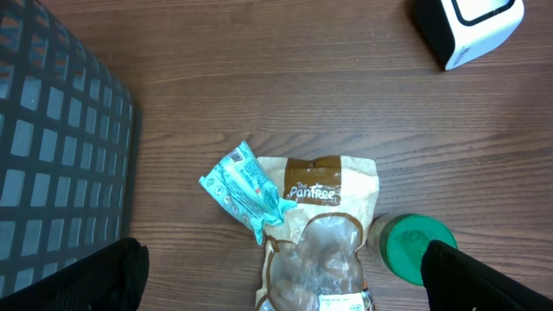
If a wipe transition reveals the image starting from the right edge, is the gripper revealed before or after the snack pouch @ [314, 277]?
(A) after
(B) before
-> A
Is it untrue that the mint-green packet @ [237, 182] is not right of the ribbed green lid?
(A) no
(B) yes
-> A
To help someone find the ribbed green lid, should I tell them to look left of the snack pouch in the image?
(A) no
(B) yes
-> A
